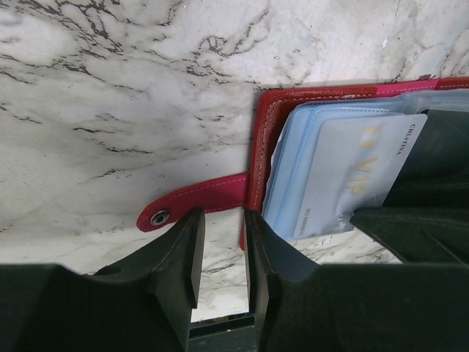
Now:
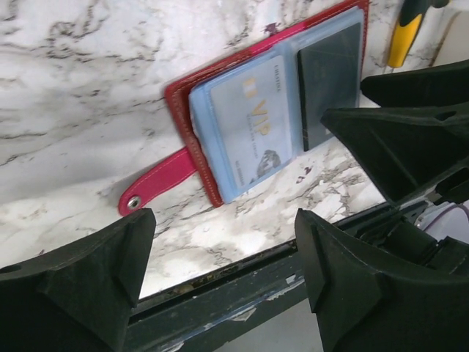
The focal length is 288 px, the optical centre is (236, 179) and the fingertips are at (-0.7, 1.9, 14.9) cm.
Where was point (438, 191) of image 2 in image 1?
out of view
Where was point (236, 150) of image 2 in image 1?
[314, 198]
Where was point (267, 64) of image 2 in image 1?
[404, 119]
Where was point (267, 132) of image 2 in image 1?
[358, 192]
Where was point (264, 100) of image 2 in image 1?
[377, 157]
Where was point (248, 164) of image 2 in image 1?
[319, 217]
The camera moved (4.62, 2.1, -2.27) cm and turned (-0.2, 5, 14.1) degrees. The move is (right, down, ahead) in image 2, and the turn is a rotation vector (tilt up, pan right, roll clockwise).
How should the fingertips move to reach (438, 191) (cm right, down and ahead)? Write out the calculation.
Match in image 1: out of view, so can't triangulate
Estimated depth ≈ 18.3 cm
Right of the camera ≈ 13.0 cm
Down from the camera ≈ 0.8 cm
Offset = (right, down, depth) - fingertips = (13.0, 0.8, 18.3) - (-0.7, 1.9, 14.9) = (13.7, -1.1, 3.4) cm
If I closed now, would that point be between the fingertips? no
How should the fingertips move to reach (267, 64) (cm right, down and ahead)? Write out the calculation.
Match in image 1: (404, 119)
Lens distortion: small
Without the rotation = (404, 119) rotated by (0.2, -5, -14.1) degrees = (354, 86)
Parallax in x = 354 - 267 = 87 px
Pixels from centre = 354 - 236 = 118 px
Depth = (focal length × move right - pixels from centre × move ahead) / parallax = (288 × 4.62 - 118 × (-2.27)) / 87 = (1330.56 - (-267.86)) / 87 = 1598.42 / 87 = 18.4 cm
Right of the camera = (x - centre x) × depth / focal length = (267 - 236) × 18.4 / 288 = 2.0 cm
Down from the camera = (y - centre y) × depth / focal length = (64 - 179) × 18.4 / 288 = -7.3 cm
Offset = (right, down, depth) - fingertips = (2.0, -7.3, 18.4) - (-0.7, 1.9, 14.9) = (2.7, -9.2, 3.5) cm
If I closed now, would that point be between the fingertips? no
